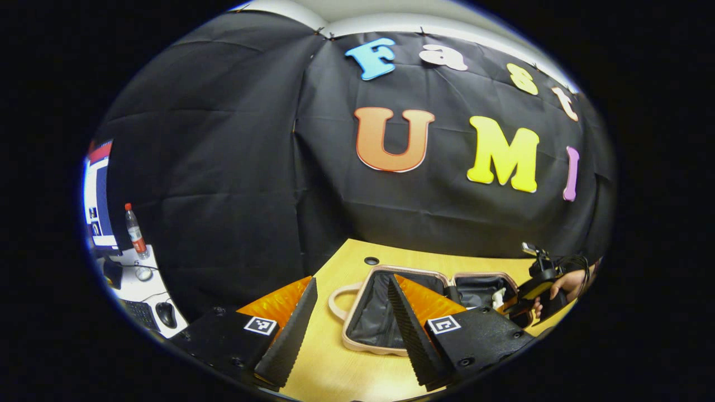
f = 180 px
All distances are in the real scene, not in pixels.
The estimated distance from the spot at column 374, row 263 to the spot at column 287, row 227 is 37.9 centimeters.
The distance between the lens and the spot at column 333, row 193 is 69.1 centimeters.
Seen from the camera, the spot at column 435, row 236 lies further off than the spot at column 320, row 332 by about 37.2 centimeters.
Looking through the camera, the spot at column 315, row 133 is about 64.0 centimeters away.
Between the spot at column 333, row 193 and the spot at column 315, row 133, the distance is 28.5 centimeters.
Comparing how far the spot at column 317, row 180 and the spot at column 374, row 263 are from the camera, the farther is the spot at column 317, row 180.
